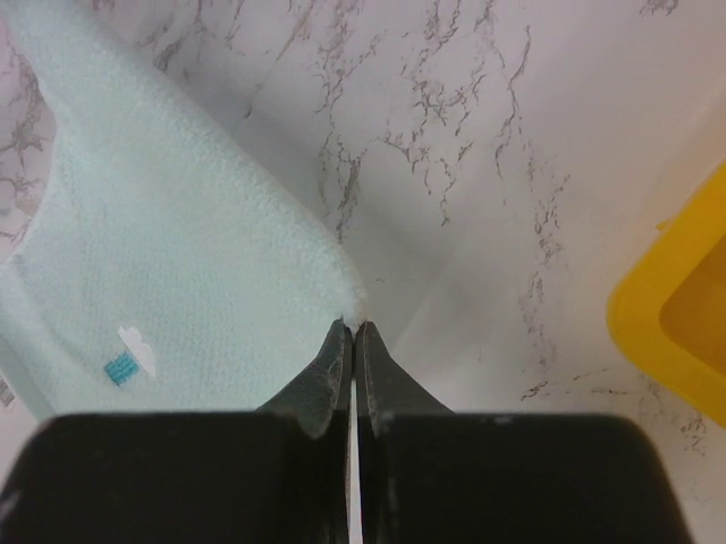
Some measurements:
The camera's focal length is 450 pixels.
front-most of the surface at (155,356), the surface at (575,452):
The surface at (575,452)
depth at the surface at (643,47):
18.6 cm
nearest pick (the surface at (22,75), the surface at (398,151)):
The surface at (398,151)
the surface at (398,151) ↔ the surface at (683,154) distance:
12.0 cm
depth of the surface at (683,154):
17.9 cm
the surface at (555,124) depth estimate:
19.5 cm
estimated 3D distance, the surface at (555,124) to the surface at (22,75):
34.9 cm
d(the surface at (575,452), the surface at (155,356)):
25.6 cm
